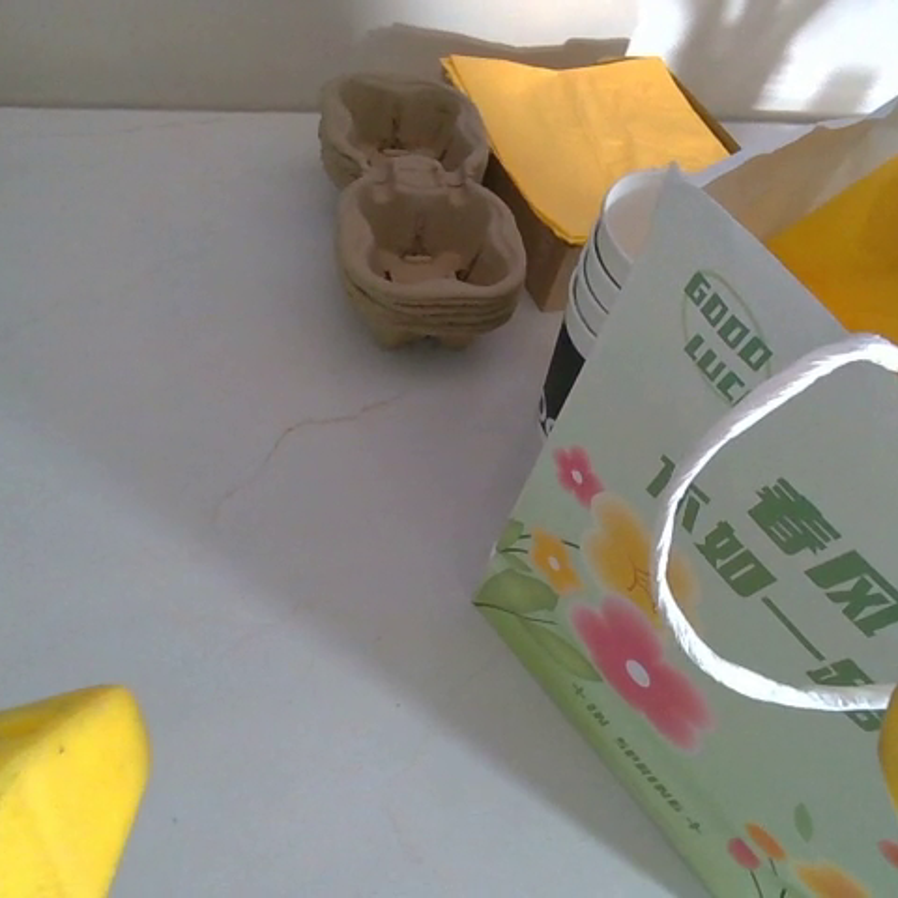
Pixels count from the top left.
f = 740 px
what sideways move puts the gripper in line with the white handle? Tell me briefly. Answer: Estimate: 6 centimeters to the right.
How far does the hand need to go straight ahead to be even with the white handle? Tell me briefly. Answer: 4 centimeters forward.
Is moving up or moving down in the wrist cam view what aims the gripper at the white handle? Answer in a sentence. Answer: Nudge it up.
